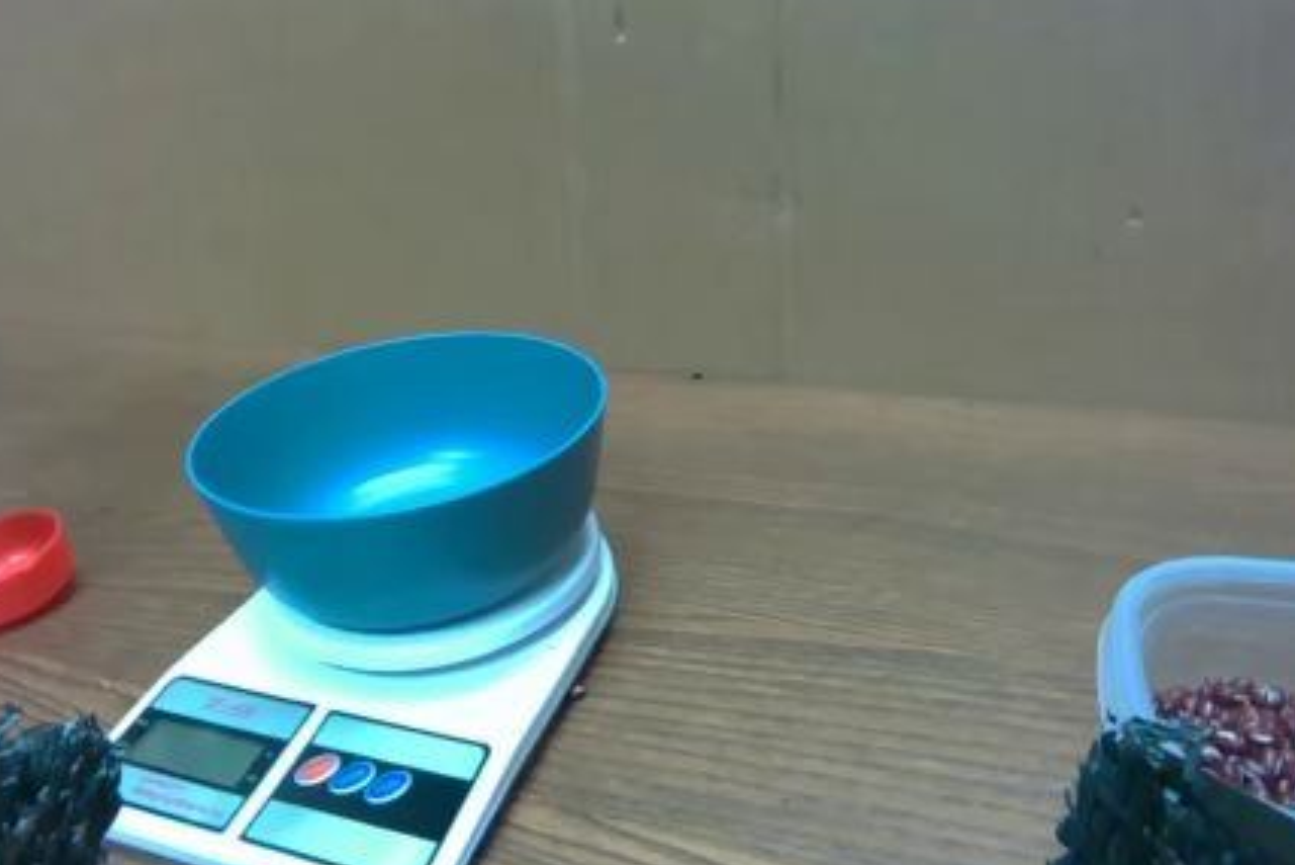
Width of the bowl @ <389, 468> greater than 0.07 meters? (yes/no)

Yes.

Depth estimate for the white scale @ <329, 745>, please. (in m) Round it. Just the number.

0.35

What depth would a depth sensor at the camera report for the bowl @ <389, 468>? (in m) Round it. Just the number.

0.47

